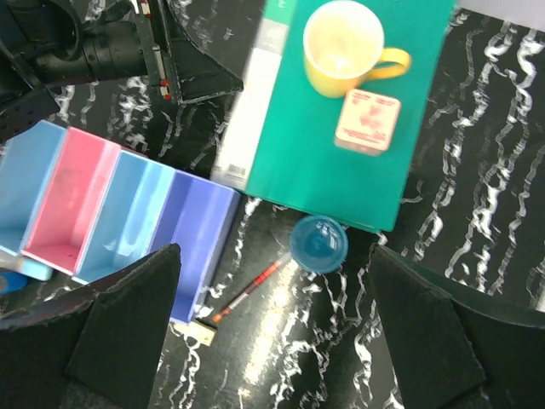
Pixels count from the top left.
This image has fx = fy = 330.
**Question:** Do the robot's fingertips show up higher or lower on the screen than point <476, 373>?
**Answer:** Higher.

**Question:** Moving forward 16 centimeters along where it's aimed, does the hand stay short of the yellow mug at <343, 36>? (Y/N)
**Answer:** Y.

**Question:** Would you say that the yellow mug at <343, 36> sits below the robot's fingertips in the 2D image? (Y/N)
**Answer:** N.

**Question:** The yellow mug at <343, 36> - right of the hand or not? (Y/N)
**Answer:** Y.

